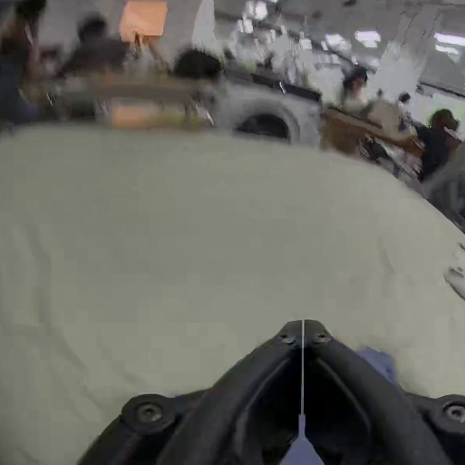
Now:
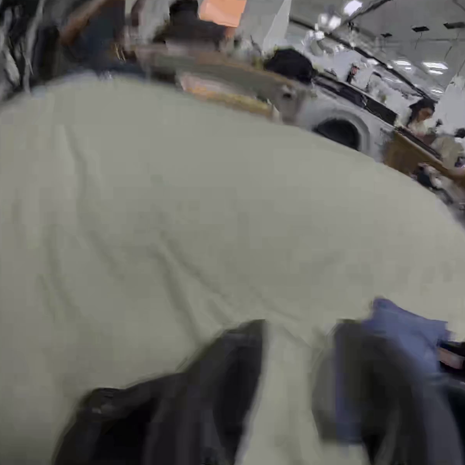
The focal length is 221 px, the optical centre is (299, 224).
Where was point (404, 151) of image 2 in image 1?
[343, 129]
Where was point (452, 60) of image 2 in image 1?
[384, 28]
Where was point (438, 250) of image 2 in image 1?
[372, 238]
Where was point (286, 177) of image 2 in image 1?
[157, 208]
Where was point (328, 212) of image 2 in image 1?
[201, 239]
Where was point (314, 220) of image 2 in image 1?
[177, 256]
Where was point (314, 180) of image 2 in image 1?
[195, 200]
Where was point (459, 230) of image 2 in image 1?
[409, 200]
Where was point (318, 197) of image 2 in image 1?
[192, 221]
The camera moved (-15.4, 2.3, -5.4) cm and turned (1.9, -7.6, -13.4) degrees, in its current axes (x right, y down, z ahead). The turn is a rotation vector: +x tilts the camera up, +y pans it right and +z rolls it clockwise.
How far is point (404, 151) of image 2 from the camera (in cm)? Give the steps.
In image 1: (343, 129)
Lens distortion: too large to triangulate
Depth by eye: about 191.1 cm
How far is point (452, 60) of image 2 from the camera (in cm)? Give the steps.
In image 1: (384, 28)
Lens distortion: too large to triangulate
Depth by eye: about 460.9 cm
